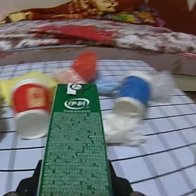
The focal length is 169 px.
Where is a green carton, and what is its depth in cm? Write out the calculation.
Position in the image: (75, 143)
Edges: (42, 164), (109, 164)
Apparent span = 109 − 42 = 67 px
True span ≈ 3.7 cm
Depth = focal length × true span ÷ apparent span = 169 × 3.7 ÷ 67 = 9.3 cm
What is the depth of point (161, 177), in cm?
18.9
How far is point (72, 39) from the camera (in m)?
0.557
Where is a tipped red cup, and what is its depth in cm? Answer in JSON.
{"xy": [31, 109], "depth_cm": 22.3}
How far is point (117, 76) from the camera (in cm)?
43.2
